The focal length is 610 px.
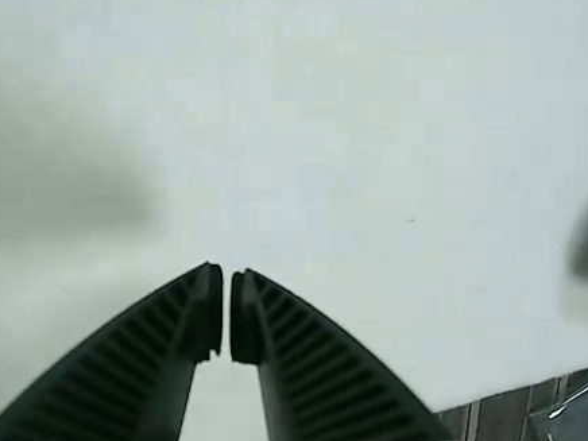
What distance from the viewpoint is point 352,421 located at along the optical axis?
0.090 meters

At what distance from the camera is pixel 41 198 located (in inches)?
5.00

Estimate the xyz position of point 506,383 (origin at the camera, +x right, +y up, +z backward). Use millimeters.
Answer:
(69, -53, -210)

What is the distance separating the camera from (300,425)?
3.53 inches

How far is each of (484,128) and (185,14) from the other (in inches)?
3.34

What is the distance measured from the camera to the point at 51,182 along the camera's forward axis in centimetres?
12.7

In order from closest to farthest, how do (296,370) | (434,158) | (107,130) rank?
(296,370) < (107,130) < (434,158)

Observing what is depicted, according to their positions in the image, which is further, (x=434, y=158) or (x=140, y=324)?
(x=434, y=158)

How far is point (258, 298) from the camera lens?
0.117 m

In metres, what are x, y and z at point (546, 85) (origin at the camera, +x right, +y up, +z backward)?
(0.066, 0.035, -0.166)

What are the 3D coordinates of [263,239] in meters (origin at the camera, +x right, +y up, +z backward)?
(-0.008, -0.005, -0.153)

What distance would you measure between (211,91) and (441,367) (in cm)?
11.5

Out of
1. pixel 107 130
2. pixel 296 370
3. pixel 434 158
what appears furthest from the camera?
pixel 434 158

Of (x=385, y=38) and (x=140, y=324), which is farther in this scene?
(x=385, y=38)

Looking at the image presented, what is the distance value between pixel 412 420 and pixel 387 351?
0.309 ft

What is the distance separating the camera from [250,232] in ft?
0.493

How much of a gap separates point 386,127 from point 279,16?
40 mm

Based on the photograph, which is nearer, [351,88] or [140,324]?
[140,324]

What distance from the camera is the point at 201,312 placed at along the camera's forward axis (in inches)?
4.66

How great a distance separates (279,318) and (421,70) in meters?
0.075

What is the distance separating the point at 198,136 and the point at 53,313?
0.174 feet

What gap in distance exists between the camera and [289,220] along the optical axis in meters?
0.153

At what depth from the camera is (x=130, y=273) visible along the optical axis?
0.467ft
